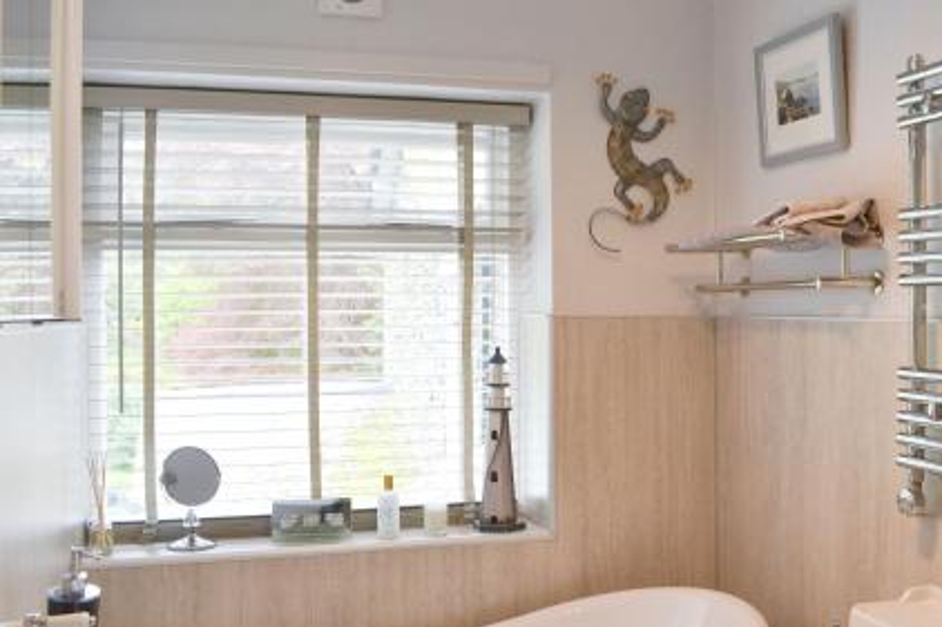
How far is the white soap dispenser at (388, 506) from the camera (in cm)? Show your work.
Edges: (388, 473), (388, 539)
Physical size ≈ 17.0 cm
Size in the image = 539 - 473 = 66 px
Focal length ≈ 1170 px
Depth = focal length × physical size / size in the image = 1170 × 17.0 / 66 = 301.4 cm
